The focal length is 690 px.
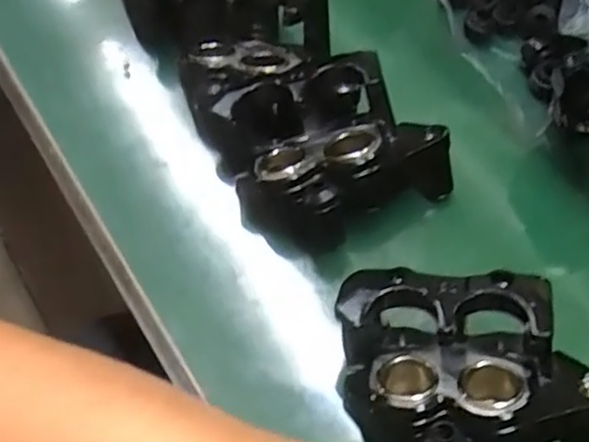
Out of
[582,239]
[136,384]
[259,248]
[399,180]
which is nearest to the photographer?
[136,384]

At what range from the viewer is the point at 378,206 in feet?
1.121

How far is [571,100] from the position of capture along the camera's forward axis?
319mm

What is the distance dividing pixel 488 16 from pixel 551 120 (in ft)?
0.260

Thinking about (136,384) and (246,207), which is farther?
(246,207)

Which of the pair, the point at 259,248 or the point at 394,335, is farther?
the point at 259,248

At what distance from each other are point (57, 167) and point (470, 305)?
23.3cm

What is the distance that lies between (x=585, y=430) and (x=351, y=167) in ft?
0.480

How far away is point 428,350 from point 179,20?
8.77 inches

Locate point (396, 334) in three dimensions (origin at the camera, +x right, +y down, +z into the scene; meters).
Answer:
(0.044, 0.049, 0.295)

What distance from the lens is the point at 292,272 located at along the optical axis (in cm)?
136.1

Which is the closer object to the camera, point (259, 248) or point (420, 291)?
point (420, 291)

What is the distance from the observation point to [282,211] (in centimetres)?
32.7

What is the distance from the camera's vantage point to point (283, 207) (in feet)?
1.067

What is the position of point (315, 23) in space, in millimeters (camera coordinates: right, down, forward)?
(11, -100, 351)

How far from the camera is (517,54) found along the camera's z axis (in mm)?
392

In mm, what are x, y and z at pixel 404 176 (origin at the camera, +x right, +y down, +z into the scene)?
(52, -21, 326)

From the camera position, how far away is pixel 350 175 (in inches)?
12.23

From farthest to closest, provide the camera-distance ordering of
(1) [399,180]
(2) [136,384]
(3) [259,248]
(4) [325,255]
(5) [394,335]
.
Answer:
(3) [259,248], (4) [325,255], (1) [399,180], (5) [394,335], (2) [136,384]

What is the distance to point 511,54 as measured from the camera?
393mm

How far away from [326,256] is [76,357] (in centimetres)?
14.2

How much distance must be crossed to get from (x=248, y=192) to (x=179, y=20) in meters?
0.110

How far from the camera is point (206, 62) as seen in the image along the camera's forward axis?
354 mm
